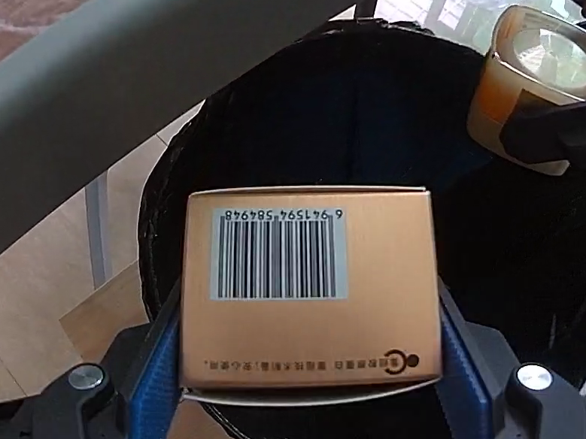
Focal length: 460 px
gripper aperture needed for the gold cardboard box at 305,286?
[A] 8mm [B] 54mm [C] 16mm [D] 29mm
B
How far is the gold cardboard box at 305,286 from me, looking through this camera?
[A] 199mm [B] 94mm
B
